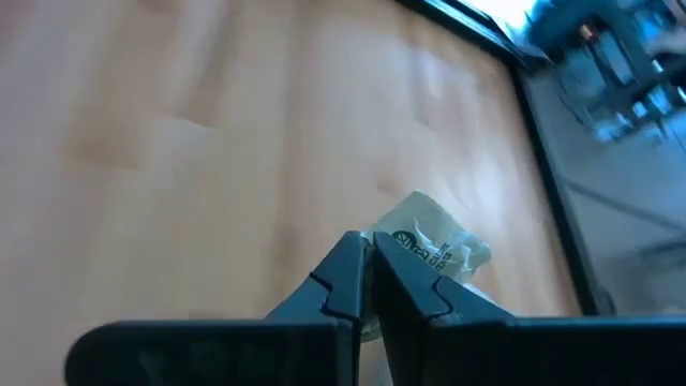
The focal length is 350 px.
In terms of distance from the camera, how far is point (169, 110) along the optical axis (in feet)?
0.793

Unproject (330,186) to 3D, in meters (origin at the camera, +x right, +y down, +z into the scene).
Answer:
(-0.008, -0.004, 0.285)

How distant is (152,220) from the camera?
0.683 feet

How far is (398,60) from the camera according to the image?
40.9 cm

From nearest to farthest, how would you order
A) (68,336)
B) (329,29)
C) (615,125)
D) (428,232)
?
(428,232) < (68,336) < (329,29) < (615,125)

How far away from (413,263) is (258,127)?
0.217 meters

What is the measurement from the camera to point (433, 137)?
0.380m

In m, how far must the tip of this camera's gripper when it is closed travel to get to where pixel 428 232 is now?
0.028

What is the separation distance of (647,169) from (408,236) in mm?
4175

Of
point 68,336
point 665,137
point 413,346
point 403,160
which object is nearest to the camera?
point 413,346

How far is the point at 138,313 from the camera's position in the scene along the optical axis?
18.6 centimetres

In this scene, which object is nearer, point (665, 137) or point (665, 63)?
point (665, 63)

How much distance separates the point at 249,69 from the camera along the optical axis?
29.2 cm

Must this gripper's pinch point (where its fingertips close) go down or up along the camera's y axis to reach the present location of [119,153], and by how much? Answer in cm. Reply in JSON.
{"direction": "up", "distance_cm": 4.1}

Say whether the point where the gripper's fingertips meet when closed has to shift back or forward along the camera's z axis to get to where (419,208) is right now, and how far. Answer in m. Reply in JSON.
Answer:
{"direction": "forward", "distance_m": 0.024}

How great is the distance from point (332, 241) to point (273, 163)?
7.4cm

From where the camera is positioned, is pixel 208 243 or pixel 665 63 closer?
pixel 208 243

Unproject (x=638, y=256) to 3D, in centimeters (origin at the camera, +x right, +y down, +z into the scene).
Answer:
(210.1, 46.4, 243.6)

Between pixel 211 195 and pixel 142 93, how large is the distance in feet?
0.280

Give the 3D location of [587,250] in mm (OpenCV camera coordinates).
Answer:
(290, 70, 406)

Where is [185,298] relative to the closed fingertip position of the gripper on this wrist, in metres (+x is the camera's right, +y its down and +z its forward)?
(-0.099, 0.043, 0.091)

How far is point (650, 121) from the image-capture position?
289.6 cm

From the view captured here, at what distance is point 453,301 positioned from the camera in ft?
0.213

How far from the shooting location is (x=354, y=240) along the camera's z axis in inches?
3.85

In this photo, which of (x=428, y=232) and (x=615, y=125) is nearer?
(x=428, y=232)

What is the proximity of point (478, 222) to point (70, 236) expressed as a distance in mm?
336

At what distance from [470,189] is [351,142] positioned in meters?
0.149
